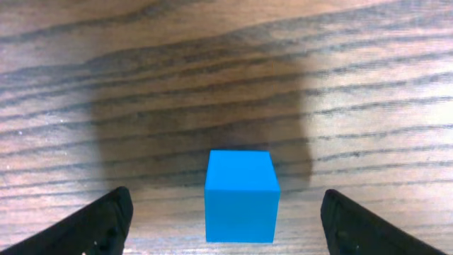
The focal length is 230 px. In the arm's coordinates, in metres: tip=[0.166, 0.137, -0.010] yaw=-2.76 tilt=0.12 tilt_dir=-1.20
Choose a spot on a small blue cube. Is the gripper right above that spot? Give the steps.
Small blue cube: at (241, 187)
Where the gripper would land: (226, 201)
Gap right in the picture ≈ 0.005 m
Gap up in the picture ≈ 0.018 m
Picture right, in the arm's axes = (cos(yaw), sin(yaw)) = (cos(-2.76), sin(-2.76)) = (-0.928, -0.372)
Picture up, in the arm's axes = (-sin(yaw), cos(yaw)) = (0.372, -0.928)
Move = gap right × picture right + gap up × picture up = 0.005 × (-0.928, -0.372) + 0.018 × (0.372, -0.928) = (0.002, -0.019) m
Goal = tip + move = (0.166, 0.137) + (0.002, -0.019) = (0.168, 0.118) m
Length of the move = √(0.002² + (-0.019)²) = 0.019 m
Lined up (within 0.02 m)? 0.019 < 0.02, so yes
